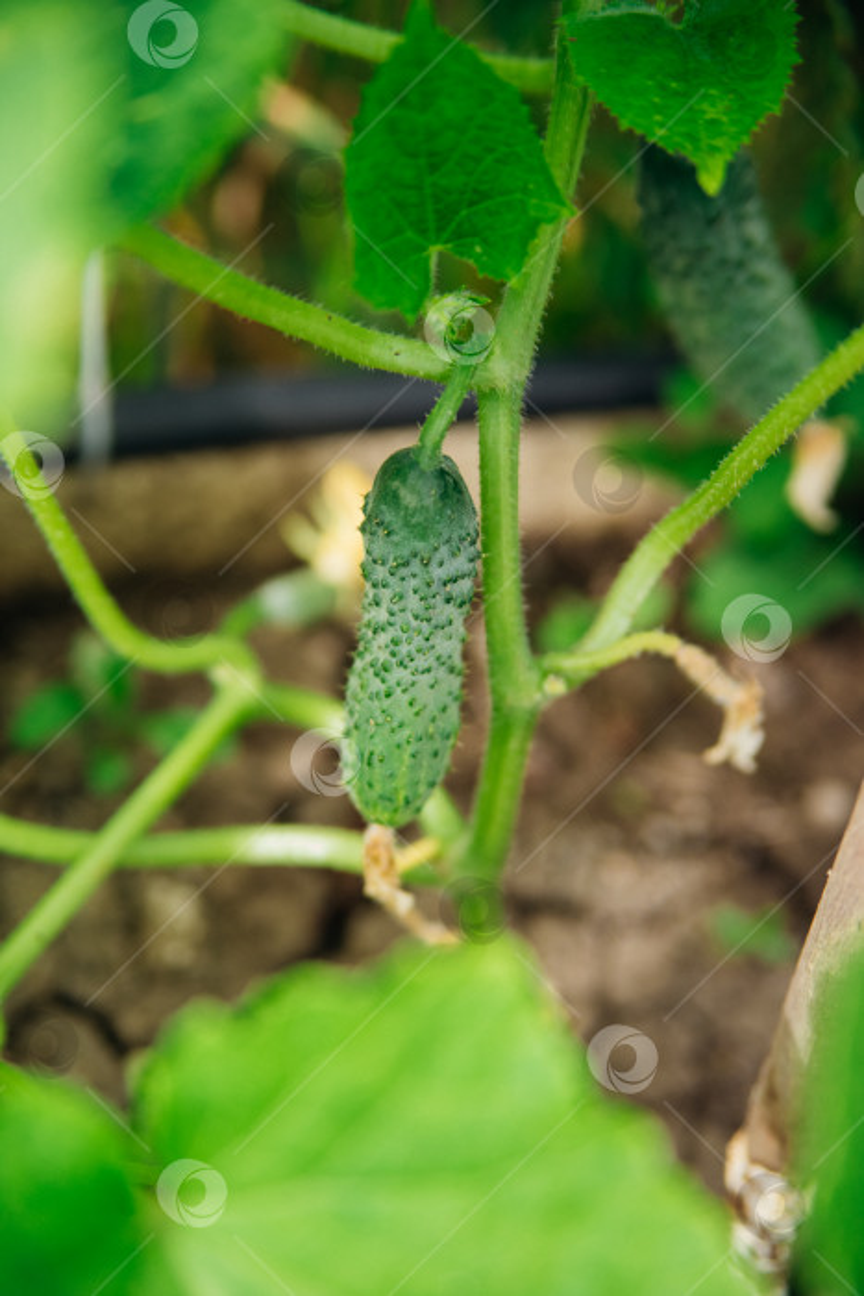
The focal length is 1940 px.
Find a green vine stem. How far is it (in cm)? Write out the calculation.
Location: (504, 506)
Endpoints: (481, 876), (563, 47)
Size in pixels = sqrt((563 - 481)^2 + (876 - 47)^2) = 833 px
Actual size: about 18.6 cm
Depth = focal length * actual size / size in pixels = 1940 * 18.6 / 833 = 43.3 cm
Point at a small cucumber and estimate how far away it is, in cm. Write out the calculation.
Location: (409, 635)
Endpoints: (391, 824), (439, 458)
Size in pixels = sqrt((439 - 391)^2 + (824 - 458)^2) = 369 px
Actual size: about 8.3 cm
Depth = focal length * actual size / size in pixels = 1940 * 8.3 / 369 = 43.6 cm
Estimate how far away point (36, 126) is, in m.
0.287
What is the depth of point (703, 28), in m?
0.385
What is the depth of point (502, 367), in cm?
40.9
